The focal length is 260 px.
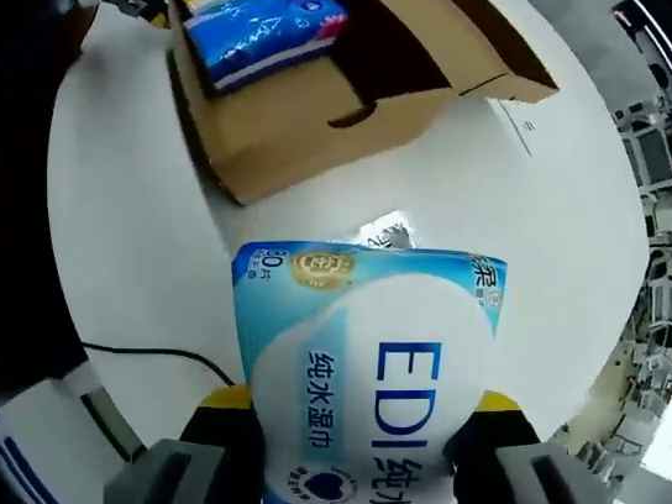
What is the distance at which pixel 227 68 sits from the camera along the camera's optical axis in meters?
0.16

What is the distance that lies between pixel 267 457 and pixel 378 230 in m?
0.18

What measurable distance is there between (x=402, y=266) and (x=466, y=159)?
22.3 cm

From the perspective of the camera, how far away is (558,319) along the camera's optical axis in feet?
0.81

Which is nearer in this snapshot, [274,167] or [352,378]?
[352,378]

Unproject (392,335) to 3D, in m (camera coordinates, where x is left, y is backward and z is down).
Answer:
(-0.014, -0.063, 0.021)

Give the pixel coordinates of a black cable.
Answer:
[169, 352]

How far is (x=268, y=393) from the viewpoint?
6.5cm

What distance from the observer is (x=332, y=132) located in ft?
0.45

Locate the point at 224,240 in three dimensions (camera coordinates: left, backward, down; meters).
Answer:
(0.090, -0.196, -0.011)

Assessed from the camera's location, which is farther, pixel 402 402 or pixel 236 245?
pixel 236 245

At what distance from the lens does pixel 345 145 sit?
0.16 m

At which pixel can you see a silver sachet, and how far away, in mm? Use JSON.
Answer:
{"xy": [387, 232], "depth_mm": 210}

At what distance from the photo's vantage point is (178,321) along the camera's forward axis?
187mm

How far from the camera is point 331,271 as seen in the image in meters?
0.07

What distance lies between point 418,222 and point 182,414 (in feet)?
0.94

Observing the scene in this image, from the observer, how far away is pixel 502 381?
0.744 feet

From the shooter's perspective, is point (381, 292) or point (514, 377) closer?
point (381, 292)

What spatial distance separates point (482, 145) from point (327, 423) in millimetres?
290

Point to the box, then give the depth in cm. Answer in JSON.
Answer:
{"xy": [305, 94], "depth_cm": 21.1}
